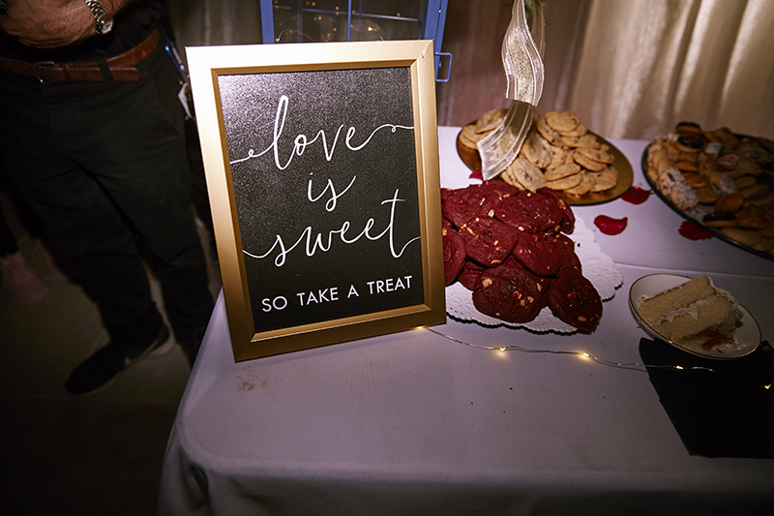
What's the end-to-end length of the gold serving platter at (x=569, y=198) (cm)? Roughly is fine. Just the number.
29

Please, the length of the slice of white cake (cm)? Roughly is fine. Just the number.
12

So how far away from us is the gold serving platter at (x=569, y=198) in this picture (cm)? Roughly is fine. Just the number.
77

